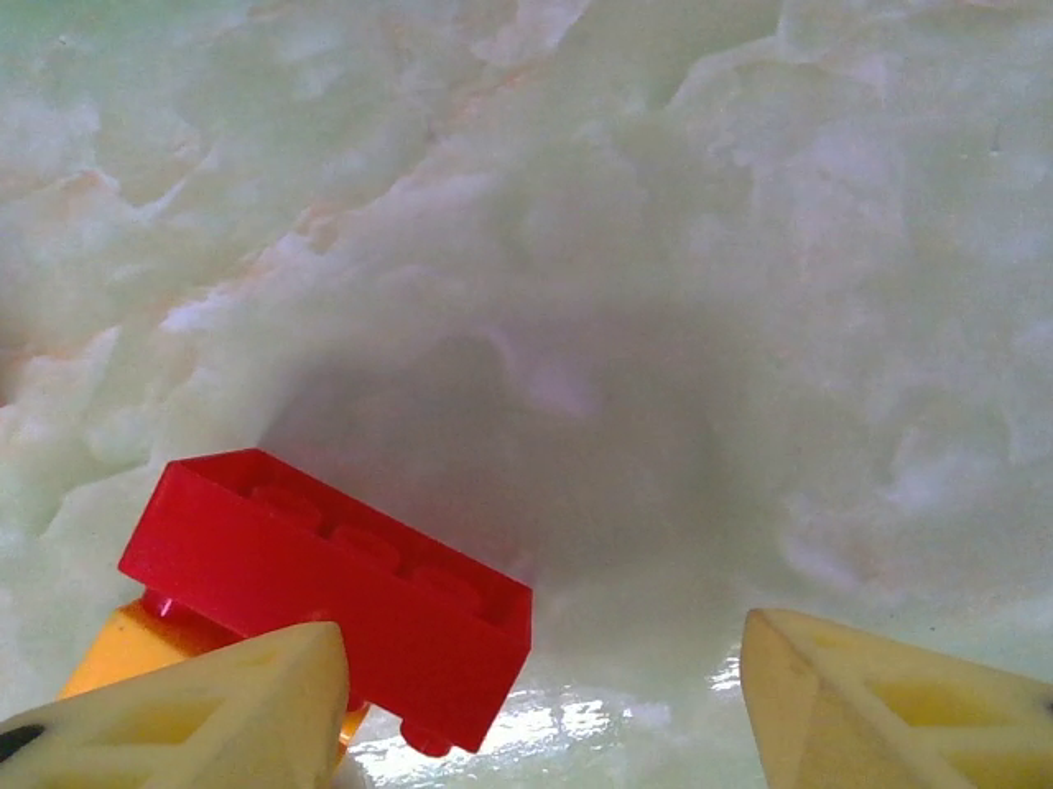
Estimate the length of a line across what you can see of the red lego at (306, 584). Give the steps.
Physical size ≈ 6.3 cm
Edge pixels: (148, 504), (511, 687)
Apparent size = √((511 - 148)² + (687 - 504)²) = 407 px
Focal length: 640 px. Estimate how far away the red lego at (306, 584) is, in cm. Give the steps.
Depth = focal length · physical size / apparent size = 640 · 6.3 / 407 = 9.9 cm
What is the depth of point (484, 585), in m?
0.120
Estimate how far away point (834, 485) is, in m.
0.128
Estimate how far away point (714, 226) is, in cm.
12.9
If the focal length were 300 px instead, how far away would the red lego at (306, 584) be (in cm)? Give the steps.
Depth = focal length · physical size / apparent size = 300 · 6.3 / 407 = 4.6 cm
